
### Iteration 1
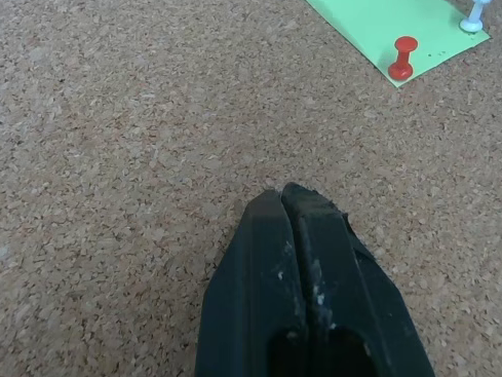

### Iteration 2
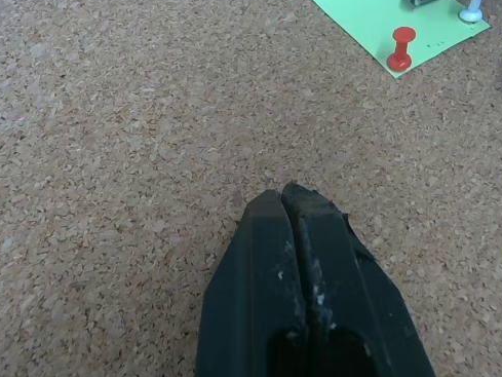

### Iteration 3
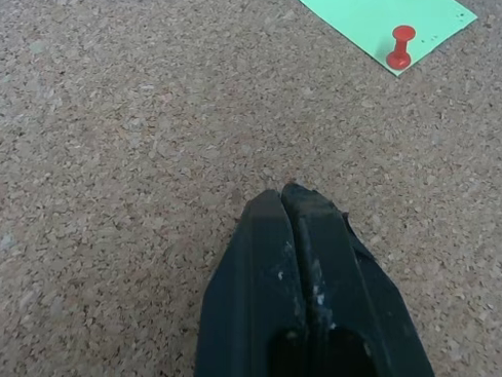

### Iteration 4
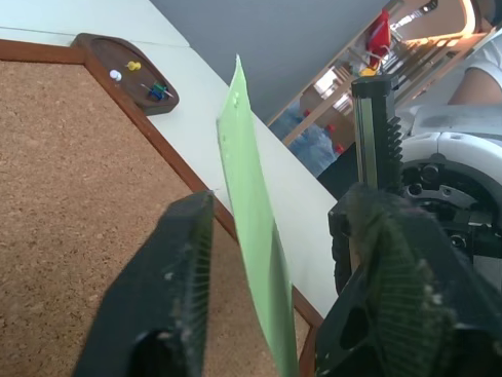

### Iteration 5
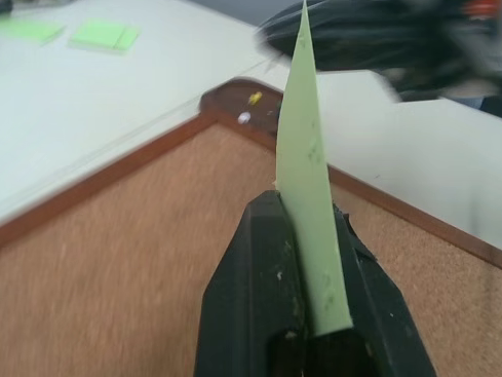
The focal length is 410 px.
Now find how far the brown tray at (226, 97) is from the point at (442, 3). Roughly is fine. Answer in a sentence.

The distance of the point at (442, 3) from the brown tray at (226, 97) is about 25 cm.

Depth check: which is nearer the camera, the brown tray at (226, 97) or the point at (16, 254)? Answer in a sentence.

Measured from the camera, the closer of the brown tray at (226, 97) and the point at (16, 254) is the point at (16, 254).

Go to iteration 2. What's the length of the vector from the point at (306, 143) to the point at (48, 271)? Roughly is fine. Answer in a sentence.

The direct distance between the point at (306, 143) and the point at (48, 271) works out to 7 cm.

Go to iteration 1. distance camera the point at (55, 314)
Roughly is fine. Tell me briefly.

The point at (55, 314) sits 9 cm from the camera.

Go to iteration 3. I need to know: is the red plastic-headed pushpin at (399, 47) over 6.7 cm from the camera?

yes

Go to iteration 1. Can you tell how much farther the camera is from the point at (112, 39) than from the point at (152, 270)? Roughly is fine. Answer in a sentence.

Along the viewing axis, the point at (112, 39) lies beyond the point at (152, 270) by 3 cm.

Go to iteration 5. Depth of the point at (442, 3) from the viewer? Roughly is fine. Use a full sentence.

The camera's distance to the point at (442, 3) comes out to 17 cm.

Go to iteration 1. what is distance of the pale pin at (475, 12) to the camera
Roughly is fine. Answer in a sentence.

From where the picture was taken, the pale pin at (475, 12) is about 14 cm away.

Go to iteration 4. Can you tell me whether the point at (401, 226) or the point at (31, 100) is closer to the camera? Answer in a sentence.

Comparing the point at (401, 226) with the point at (31, 100), the nearer to the camera is the point at (401, 226).

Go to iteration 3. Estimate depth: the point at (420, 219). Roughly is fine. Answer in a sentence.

In camera coordinates, the point at (420, 219) has a depth of 11 cm.

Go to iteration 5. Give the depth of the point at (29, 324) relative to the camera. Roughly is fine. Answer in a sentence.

Along the camera's viewing axis, the point at (29, 324) is 18 cm out.

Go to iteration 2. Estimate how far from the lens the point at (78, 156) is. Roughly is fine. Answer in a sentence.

From where the picture was taken, the point at (78, 156) is about 11 cm away.

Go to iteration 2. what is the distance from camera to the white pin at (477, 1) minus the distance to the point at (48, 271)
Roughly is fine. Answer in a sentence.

Taking the point at (48, 271) as the reference, the white pin at (477, 1) is farther away by 5 cm.

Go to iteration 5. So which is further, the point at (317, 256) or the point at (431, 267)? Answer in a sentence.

Comparing the point at (317, 256) with the point at (431, 267), the object at greater depth is the point at (431, 267).

